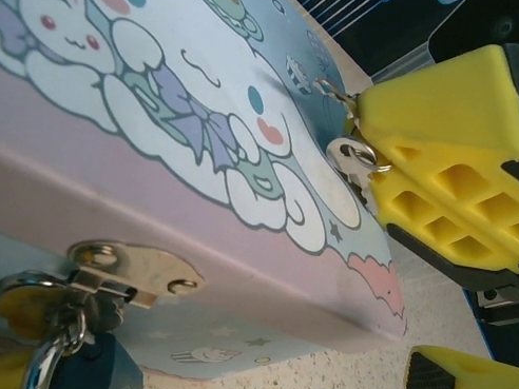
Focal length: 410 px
If the camera pans left, does the pale blue cartoon tin box at 151,90 leave the frame later or earlier than whatever is at the centre right now?
=> later
Shifting my gaze from the key at 349,159 to the metal hasp at 135,275 in this shot, do my eyes move right or left?
=> left
Rotate the picture 270 degrees clockwise. Does the metal hasp at 135,275 end up above or below the key at 349,159?
=> below
